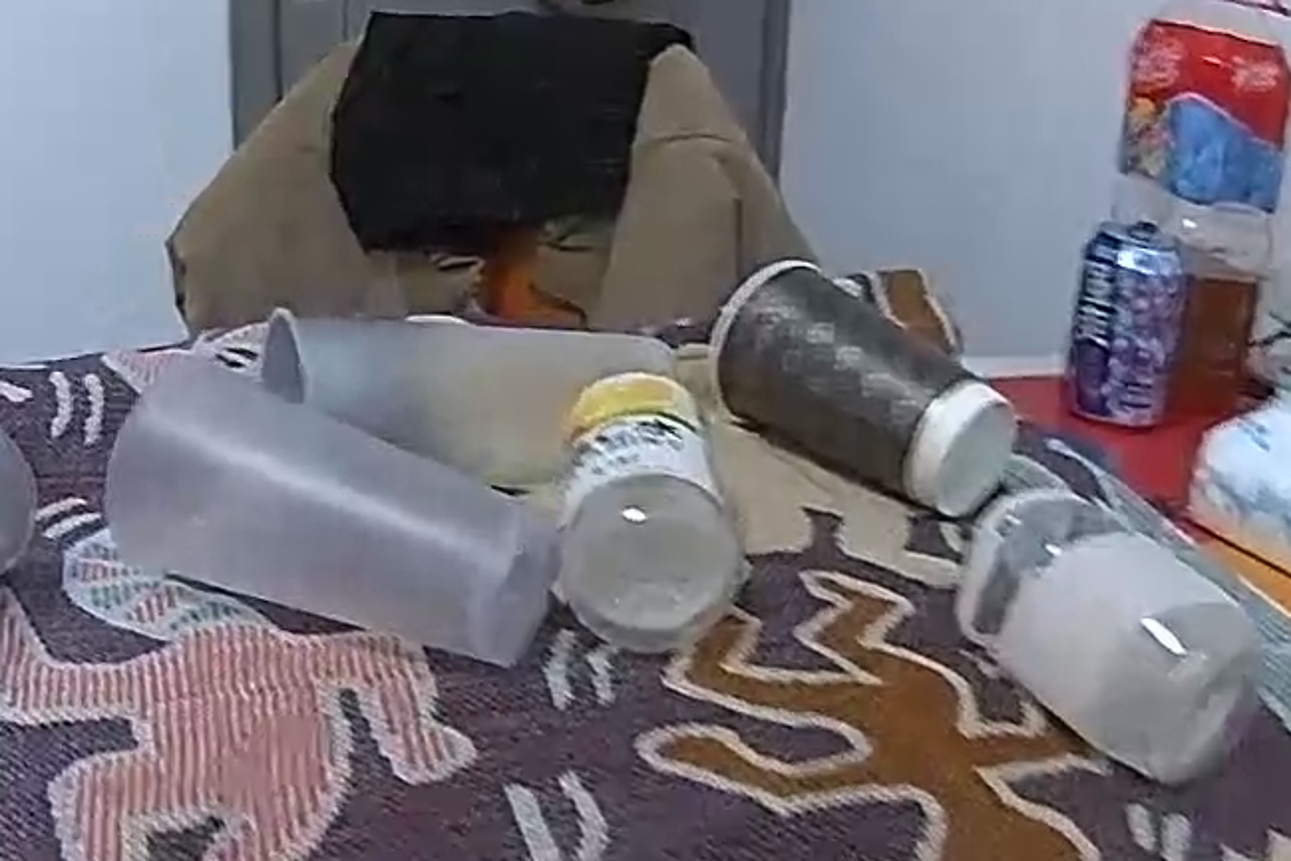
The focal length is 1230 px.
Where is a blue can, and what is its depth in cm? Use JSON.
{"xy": [1134, 273], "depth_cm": 62.4}
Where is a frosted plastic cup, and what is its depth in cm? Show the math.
Position in the image: (239, 490)
Edges: (306, 609), (356, 429)
Size in pixels = √((356 − 306)² + (609 − 429)²) = 187 px
Real size ≈ 6.8 cm
Depth = focal length × real size / size in pixels = 1230 × 6.8 / 187 = 44.7 cm
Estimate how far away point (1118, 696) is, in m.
0.36
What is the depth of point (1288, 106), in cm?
61.5
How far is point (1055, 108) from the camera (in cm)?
132.8
